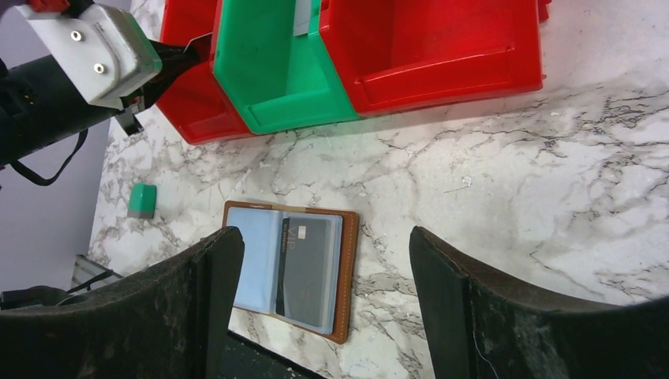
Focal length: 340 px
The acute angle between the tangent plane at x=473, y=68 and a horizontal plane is 55°.
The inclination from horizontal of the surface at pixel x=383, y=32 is 87°.
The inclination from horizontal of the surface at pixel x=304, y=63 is 1°.
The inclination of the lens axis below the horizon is 51°.
